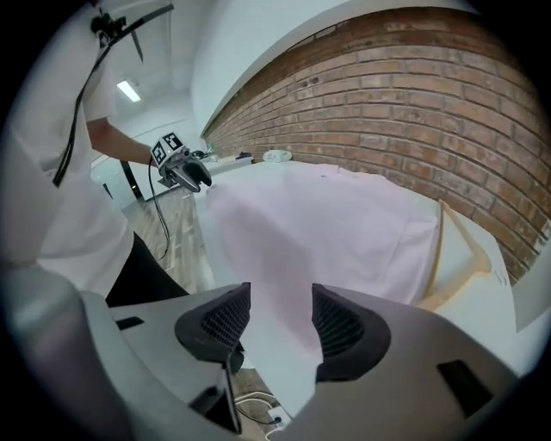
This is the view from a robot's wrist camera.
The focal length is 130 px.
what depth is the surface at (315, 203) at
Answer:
roughly 27.1cm
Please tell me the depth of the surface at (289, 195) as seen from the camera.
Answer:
roughly 31.2cm
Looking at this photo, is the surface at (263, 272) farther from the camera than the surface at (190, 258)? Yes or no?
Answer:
no
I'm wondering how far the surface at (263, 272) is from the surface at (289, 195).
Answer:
roughly 20.5cm
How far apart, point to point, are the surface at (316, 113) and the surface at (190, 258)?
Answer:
roughly 163.9cm
